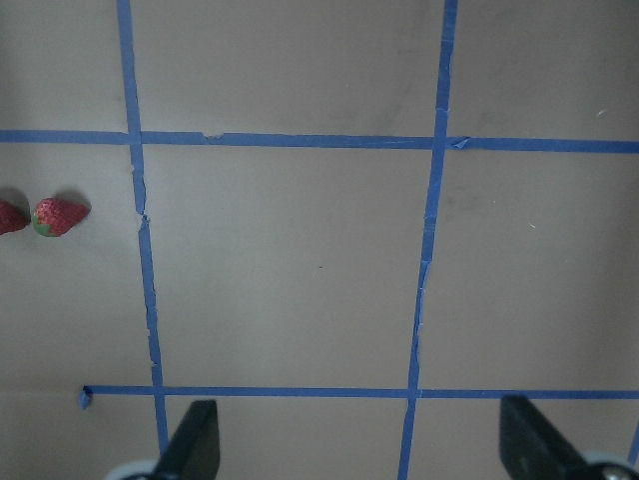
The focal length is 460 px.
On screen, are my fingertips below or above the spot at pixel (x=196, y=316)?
below
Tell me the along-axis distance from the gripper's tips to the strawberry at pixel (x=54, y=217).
around 8.1 in
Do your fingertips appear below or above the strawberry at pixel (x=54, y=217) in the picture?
below
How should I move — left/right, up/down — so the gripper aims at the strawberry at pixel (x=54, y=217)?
left by 8.7 in, up by 2.2 in
